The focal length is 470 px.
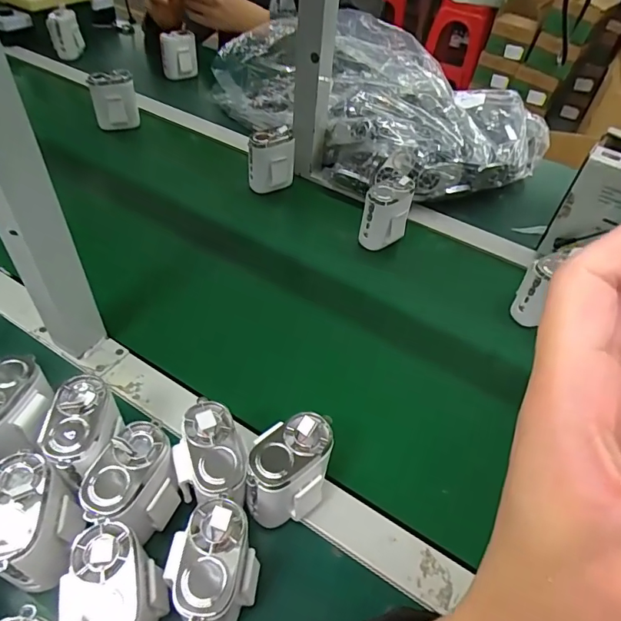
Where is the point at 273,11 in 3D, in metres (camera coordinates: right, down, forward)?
(-0.087, -0.711, 1.114)

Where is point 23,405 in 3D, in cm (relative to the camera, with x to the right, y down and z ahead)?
(-21.9, 7.2, 35.8)

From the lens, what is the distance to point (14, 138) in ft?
1.024

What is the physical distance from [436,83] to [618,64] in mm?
1923

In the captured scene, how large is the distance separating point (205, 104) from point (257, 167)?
435mm

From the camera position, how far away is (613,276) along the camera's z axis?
0.446ft

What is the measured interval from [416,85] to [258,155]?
28.7 centimetres

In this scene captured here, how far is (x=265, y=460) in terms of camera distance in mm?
335

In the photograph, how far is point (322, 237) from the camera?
87.3 centimetres

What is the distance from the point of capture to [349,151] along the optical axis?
703mm

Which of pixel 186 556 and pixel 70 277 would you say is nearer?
pixel 186 556

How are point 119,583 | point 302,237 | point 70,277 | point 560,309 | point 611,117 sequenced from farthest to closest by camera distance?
1. point 611,117
2. point 302,237
3. point 70,277
4. point 119,583
5. point 560,309

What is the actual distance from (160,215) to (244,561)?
41.0 centimetres

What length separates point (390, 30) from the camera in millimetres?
890

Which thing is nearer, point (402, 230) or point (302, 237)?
point (402, 230)

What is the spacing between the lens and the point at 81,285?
0.428 meters

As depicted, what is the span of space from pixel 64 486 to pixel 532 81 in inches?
111.53

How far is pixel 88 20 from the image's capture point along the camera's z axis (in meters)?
1.068

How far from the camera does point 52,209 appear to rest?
366 millimetres

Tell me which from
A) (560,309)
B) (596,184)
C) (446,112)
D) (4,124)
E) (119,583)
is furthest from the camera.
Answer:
(446,112)

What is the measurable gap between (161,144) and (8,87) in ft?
1.882

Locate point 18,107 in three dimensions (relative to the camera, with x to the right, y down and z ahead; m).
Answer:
(-0.194, -0.135, 0.312)

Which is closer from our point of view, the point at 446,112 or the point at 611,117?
the point at 446,112
